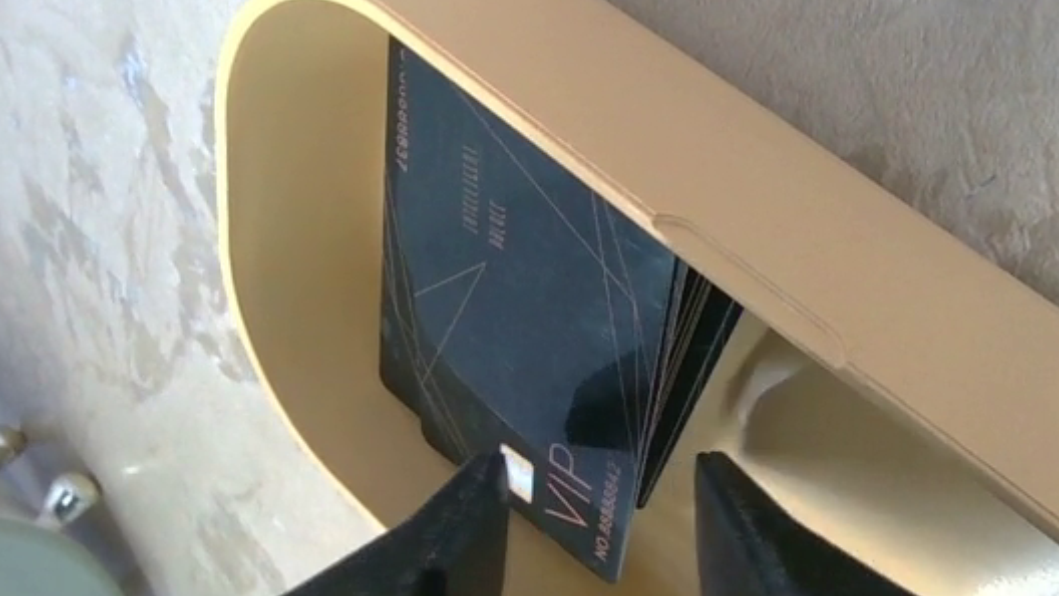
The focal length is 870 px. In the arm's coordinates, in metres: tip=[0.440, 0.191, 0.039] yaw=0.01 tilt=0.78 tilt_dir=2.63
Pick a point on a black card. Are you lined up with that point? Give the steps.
Black card: pixel (554, 328)
Going straight down, the gripper lands at: (601, 470)
Offset right in the image ~ -0.009 m
Offset up in the image ~ 0.025 m
Image right, in the arm's axes = (cos(yaw), sin(yaw)) = (cos(0.01), sin(0.01)) = (1.000, 0.010)
Image up, in the arm's axes = (-sin(yaw), cos(yaw)) = (-0.010, 1.000)
Move = offset right * image right + offset up * image up = -0.009 * (1.000, 0.010) + 0.025 * (-0.010, 1.000) = (-0.009, 0.025) m
Target = tip + move = (0.440, 0.191) + (-0.009, 0.025) = (0.431, 0.216) m
Length of the move = sqrt((-0.009)**2 + 0.025**2) = 0.027 m
Lined up (within 0.02 m)? 0.027 >= 0.02, so no
